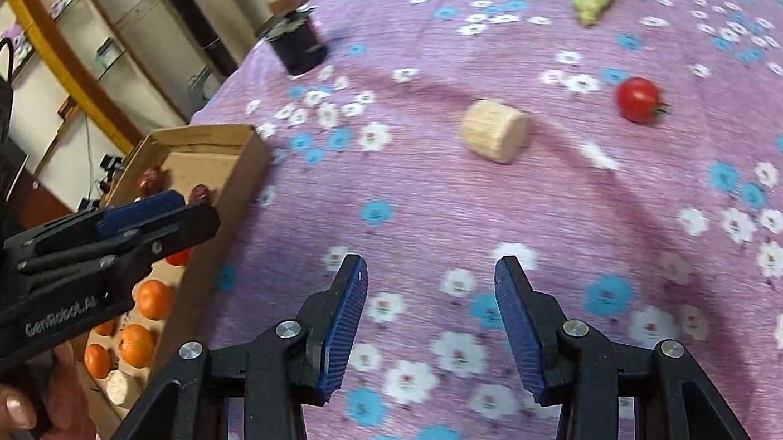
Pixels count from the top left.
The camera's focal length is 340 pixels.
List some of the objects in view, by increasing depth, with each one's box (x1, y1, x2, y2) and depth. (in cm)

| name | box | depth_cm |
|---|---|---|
| red tomato | [616, 77, 668, 124] | 17.9 |
| orange fruit | [135, 279, 174, 321] | 18.5 |
| beige cylindrical block | [461, 100, 531, 164] | 18.6 |
| black cup | [264, 13, 328, 76] | 32.4 |

